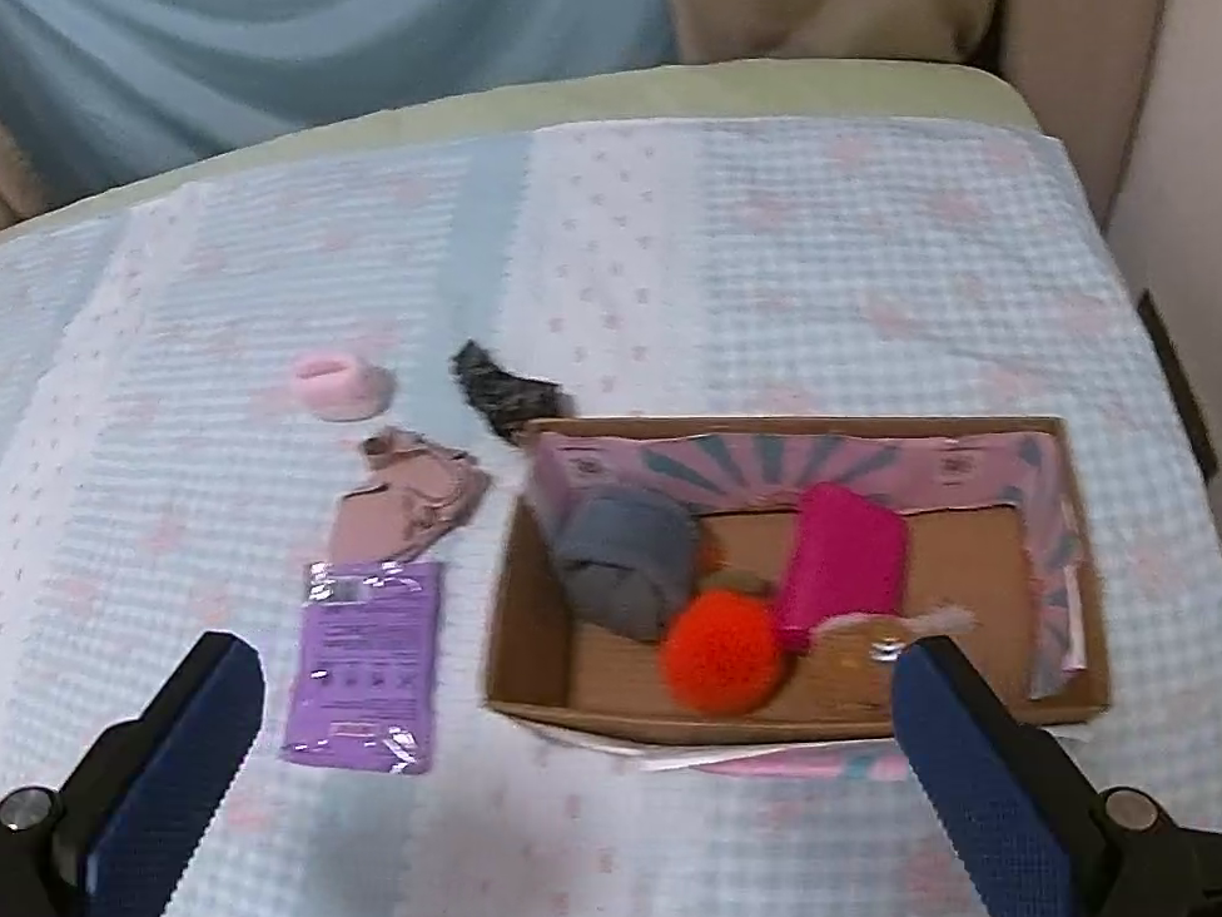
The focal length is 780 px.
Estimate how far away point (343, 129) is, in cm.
86.9
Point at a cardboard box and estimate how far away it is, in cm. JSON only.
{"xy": [1057, 499], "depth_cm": 35.6}
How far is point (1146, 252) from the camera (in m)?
0.690
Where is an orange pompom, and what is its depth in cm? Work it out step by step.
Location: (719, 649)
Edge pixels: (657, 652), (788, 652)
Size in the image = 788 - 657 = 131 px
Real size ≈ 6.9 cm
Distance from the camera = focal length * real size / size in the image = 780 * 6.9 / 131 = 41.1 cm
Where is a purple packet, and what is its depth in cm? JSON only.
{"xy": [367, 655], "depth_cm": 47.2}
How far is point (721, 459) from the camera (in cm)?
42.7
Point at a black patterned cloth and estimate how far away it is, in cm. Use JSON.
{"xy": [506, 388], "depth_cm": 54.2}
